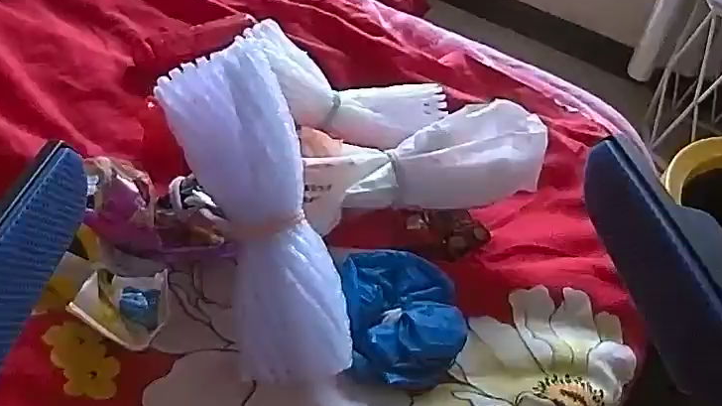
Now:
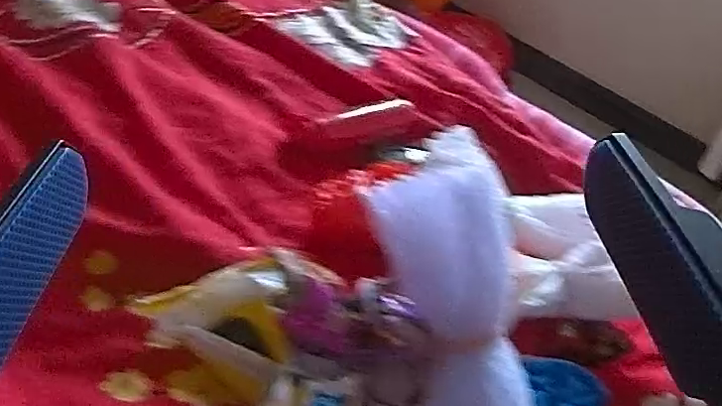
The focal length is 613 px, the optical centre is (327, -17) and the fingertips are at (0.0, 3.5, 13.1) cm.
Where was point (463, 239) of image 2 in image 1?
[239, 119]
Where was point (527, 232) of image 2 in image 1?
[357, 123]
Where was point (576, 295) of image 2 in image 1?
[410, 181]
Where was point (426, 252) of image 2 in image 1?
[211, 138]
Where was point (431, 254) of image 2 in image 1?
[216, 140]
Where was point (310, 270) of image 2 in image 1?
[124, 172]
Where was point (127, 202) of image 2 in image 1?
out of view
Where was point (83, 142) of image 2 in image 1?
out of view
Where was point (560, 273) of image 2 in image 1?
[389, 160]
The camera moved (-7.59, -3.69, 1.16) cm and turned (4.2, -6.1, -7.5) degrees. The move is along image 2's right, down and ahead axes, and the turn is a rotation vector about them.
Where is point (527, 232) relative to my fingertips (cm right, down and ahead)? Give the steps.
Same point in image 1: (357, 123)
Lens distortion: too large to triangulate
Estimated depth ≈ 33.0 cm
Right of the camera ≈ 11.9 cm
Down from the camera ≈ 14.9 cm
From the fingertips = (right, down, depth) - fingertips = (11.9, 14.9, 33.0) - (0.0, 3.5, 13.1) = (11.9, 11.4, 19.9) cm
Would the fingertips close on that exact spot? no
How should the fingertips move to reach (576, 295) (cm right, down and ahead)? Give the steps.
Same point in image 1: (410, 181)
Lens distortion: too large to triangulate
Estimated depth ≈ 28.8 cm
Right of the camera ≈ 13.8 cm
Down from the camera ≈ 17.3 cm
From the fingertips = (right, down, depth) - fingertips = (13.8, 17.3, 28.8) - (0.0, 3.5, 13.1) = (13.8, 13.8, 15.7) cm
Would the fingertips close on that exact spot? no
